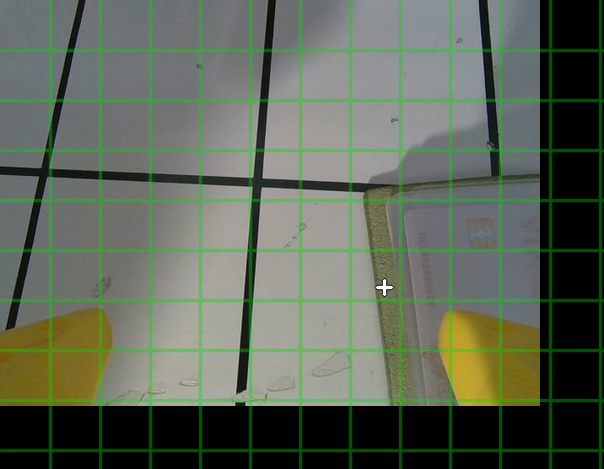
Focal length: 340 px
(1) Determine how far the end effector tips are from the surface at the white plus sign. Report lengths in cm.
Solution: 5.8
